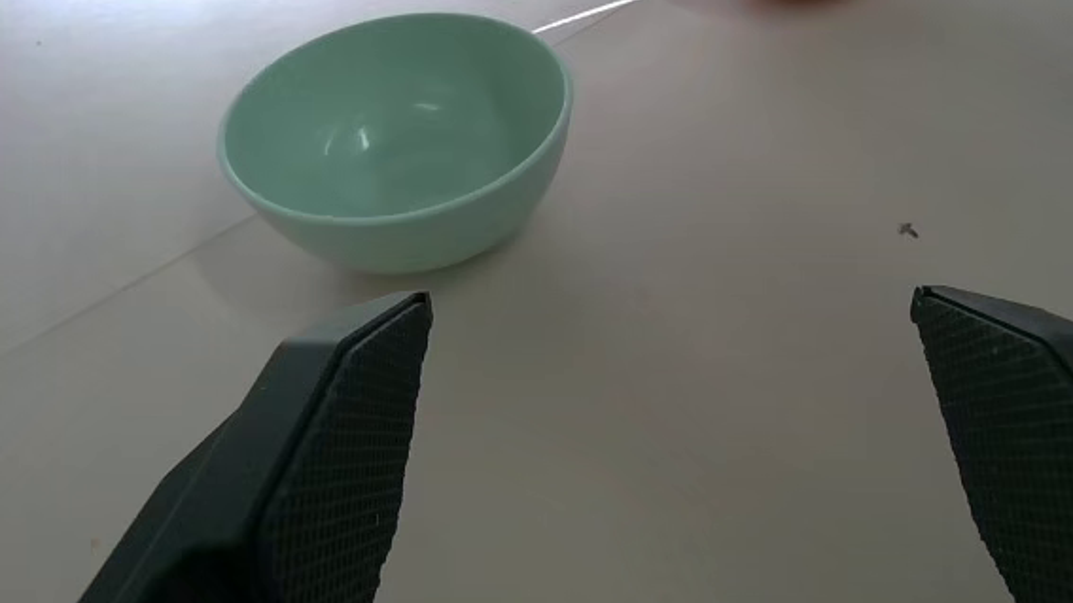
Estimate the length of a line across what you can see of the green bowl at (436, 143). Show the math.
True size ≈ 12.3 cm
Edge pixels: (218, 143), (562, 143)
Apparent size = 562 - 218 = 344 px
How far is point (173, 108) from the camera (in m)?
0.376
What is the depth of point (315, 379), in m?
0.071
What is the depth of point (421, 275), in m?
0.285
